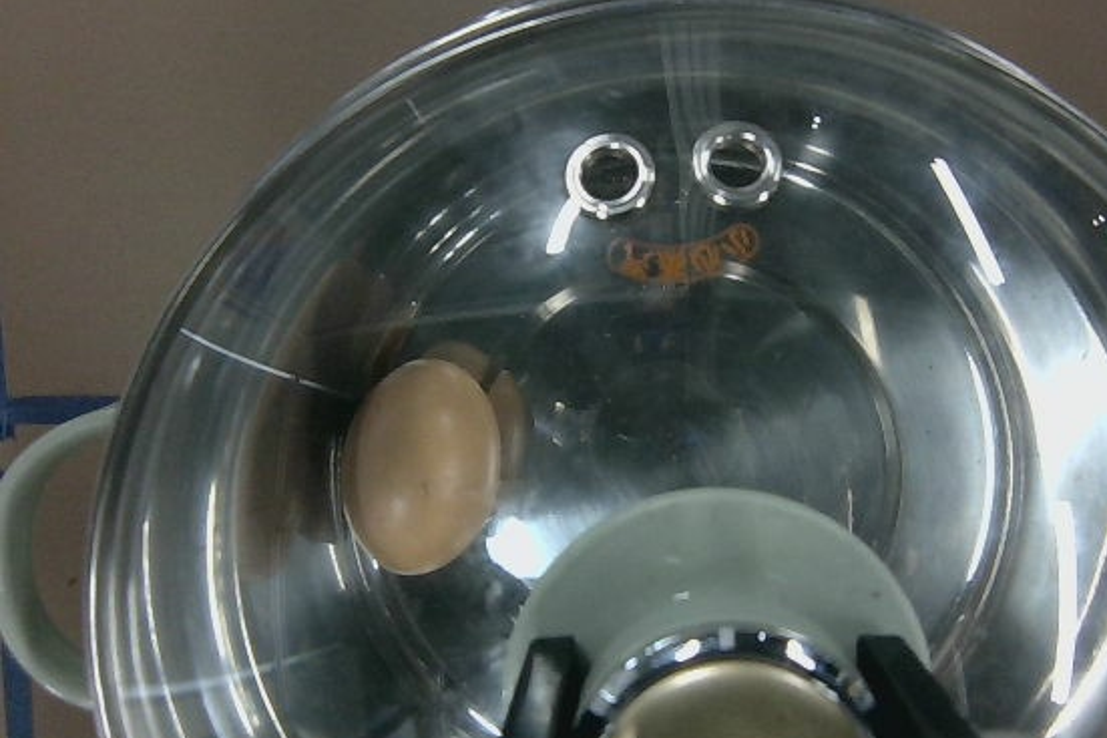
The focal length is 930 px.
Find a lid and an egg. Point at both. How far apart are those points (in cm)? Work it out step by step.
Lid: at (866, 330), depth ≈ 27.0 cm
Egg: at (420, 465), depth ≈ 24.3 cm
Offset in the image plane ≈ 12.8 cm
Depth offset = 27.0 - 24.3 = 2.7 cm
Total distance = √(offset in the image plane² + depth offset²) = √(12.8² + 2.7²) = 13.1 cm
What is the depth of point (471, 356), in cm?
26.5
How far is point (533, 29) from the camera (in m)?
0.190
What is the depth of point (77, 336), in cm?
31.5
